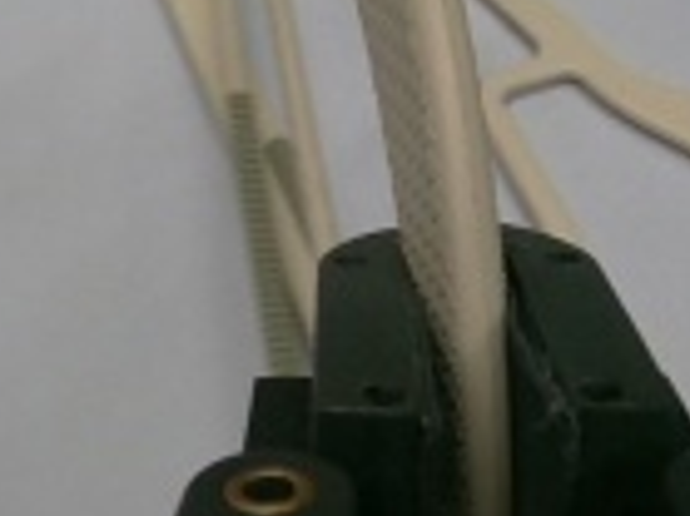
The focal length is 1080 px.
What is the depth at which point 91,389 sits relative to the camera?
21.4 centimetres

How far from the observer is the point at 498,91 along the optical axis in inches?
9.79

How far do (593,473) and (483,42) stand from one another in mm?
200

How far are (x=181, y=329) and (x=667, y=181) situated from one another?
4.32 inches

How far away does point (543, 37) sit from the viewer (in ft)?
0.843

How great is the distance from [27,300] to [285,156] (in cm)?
6.4

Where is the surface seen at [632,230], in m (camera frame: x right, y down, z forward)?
(0.061, -0.006, 0.230)

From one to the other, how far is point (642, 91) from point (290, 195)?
0.085 meters

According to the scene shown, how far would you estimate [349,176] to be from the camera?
239mm

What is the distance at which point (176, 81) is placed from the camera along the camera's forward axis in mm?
255

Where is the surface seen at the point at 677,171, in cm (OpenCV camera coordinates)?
(7.3, -1.9, 23.7)

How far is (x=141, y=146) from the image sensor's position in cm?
24.5

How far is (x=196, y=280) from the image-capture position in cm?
22.6

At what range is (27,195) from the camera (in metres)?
0.239

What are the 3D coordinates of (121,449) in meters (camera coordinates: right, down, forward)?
(-0.043, 0.037, 0.207)

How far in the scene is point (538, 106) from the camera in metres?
0.248
